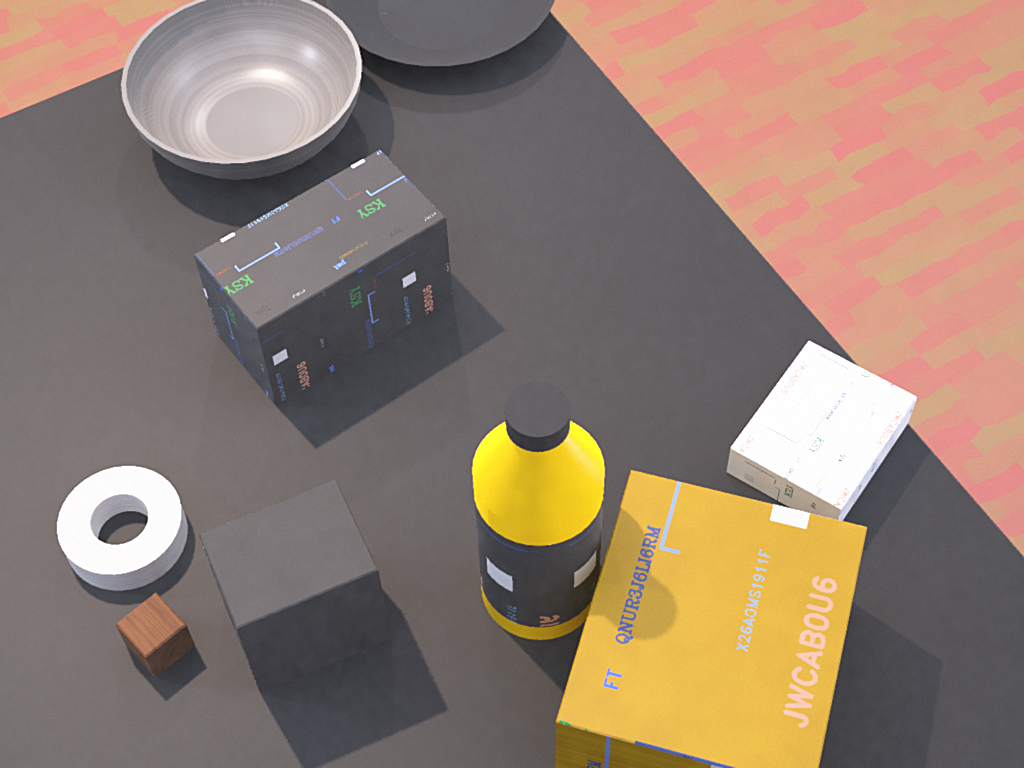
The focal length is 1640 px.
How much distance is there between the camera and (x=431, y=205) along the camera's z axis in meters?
0.941

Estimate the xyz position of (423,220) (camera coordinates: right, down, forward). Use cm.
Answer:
(-5.0, -9.3, 93.5)

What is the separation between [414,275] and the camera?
95.6 centimetres

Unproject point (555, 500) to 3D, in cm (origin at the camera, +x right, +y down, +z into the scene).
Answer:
(2.0, 5.4, 76.6)

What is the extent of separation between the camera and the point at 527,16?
1.114m

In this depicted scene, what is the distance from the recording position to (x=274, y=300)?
906mm

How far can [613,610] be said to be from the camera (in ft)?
2.610

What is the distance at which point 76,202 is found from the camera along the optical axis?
104.9 centimetres

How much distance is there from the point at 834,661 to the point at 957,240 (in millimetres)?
1373

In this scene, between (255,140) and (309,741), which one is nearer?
(309,741)

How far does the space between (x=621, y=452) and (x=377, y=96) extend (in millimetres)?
319

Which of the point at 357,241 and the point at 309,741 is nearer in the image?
the point at 309,741

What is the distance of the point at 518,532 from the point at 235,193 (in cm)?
37.9

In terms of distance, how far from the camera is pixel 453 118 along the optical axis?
108.3cm

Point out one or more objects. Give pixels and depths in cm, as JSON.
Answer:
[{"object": "bowl", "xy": [242, 85], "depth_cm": 109.8}, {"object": "box", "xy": [327, 275], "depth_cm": 91.5}]

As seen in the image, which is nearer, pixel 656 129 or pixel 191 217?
pixel 191 217

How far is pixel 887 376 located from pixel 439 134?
3.303 ft

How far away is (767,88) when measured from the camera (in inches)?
86.80
